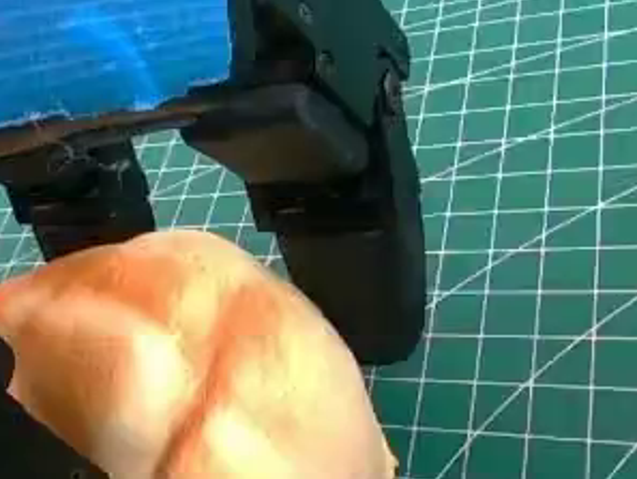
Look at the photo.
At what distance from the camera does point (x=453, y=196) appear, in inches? 7.2 in
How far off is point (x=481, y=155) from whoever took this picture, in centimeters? 18.6 cm
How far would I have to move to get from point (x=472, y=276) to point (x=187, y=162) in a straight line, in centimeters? 8.5 cm
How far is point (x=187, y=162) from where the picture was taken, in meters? 0.218 m
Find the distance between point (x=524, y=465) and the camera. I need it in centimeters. 14.3 cm
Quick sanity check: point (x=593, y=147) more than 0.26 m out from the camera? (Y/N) N
